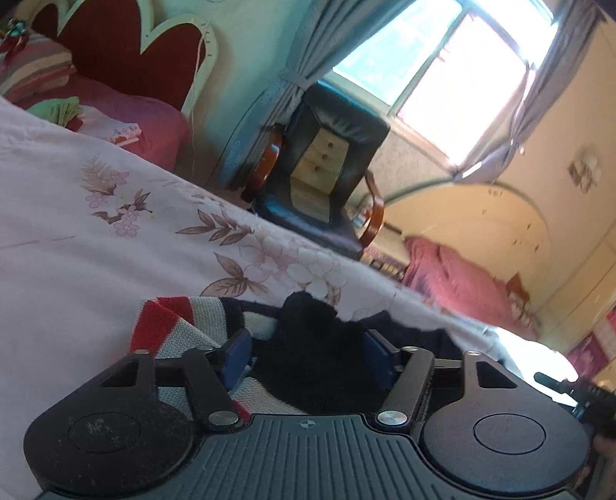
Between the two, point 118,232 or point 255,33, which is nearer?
point 118,232

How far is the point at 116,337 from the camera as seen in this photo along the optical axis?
0.141 meters

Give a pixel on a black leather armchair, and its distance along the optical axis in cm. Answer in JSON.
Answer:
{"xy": [327, 169], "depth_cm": 135.8}

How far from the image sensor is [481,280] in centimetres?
175.7

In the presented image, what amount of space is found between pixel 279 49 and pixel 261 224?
4.250 feet

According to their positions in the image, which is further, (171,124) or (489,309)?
(489,309)

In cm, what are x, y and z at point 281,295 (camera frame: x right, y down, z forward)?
(-2.2, 2.5, 24.3)

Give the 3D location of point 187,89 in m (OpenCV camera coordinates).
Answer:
(-0.587, -0.865, 1.126)

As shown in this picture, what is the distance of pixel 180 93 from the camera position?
1133 mm

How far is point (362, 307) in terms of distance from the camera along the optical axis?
11.58 inches

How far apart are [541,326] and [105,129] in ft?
11.939

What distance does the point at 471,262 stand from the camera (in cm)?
184.9

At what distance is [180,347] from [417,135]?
1653 millimetres

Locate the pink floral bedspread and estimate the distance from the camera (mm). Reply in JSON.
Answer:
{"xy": [96, 239], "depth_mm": 174}

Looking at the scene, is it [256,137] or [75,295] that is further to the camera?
[256,137]

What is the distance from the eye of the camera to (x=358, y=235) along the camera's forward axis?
1322 mm

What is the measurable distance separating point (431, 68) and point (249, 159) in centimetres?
110.1

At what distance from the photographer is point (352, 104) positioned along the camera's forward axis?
1211 mm

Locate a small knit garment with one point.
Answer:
(200, 327)

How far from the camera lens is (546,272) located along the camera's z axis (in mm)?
1961
